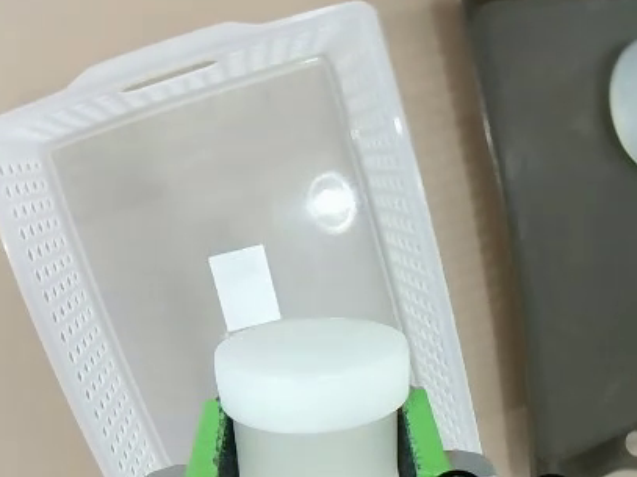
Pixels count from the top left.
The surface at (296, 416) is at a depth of 12.7 cm.
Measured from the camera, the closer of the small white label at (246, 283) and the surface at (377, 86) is the surface at (377, 86).
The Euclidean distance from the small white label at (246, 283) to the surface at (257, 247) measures 2.4 cm.
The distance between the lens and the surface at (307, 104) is 34.1 cm.
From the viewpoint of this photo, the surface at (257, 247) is 34.9 cm away.
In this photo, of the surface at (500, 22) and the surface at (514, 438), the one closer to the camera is the surface at (500, 22).
